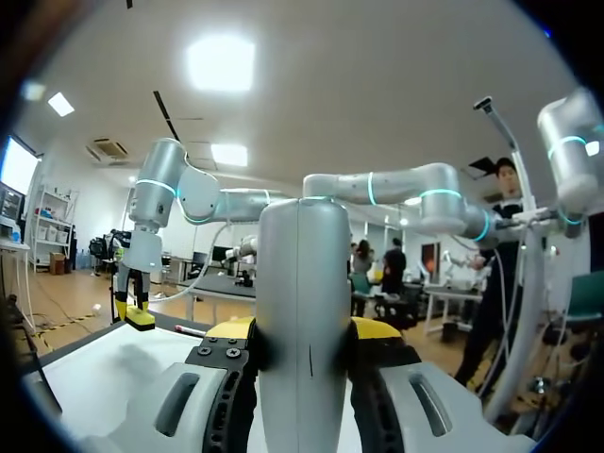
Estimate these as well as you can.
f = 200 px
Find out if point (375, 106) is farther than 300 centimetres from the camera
Nope.
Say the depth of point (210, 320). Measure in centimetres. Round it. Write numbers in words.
Two hundred thirty-eight centimetres.
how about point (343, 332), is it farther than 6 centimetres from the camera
Yep.
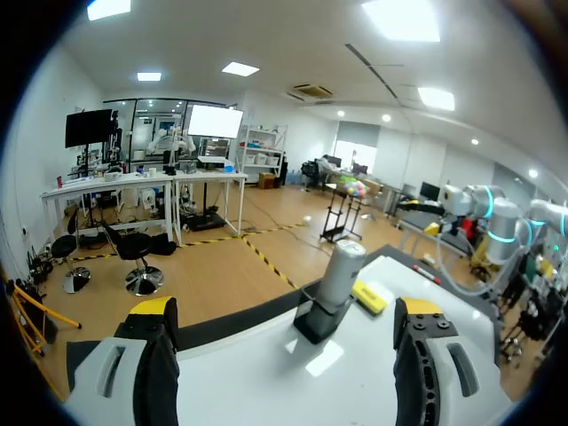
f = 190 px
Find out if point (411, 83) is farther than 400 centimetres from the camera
Nope.
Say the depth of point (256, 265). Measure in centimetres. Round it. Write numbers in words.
One hundred seventy-four centimetres.
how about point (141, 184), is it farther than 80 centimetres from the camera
Yep.
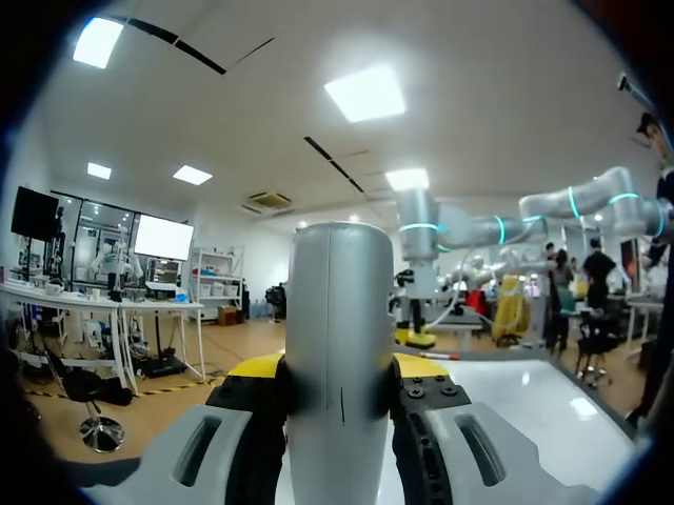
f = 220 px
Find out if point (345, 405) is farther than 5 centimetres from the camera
Yep.
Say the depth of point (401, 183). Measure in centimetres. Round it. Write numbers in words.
Three hundred thirty-five centimetres.
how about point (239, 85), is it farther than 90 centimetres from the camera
Yep.
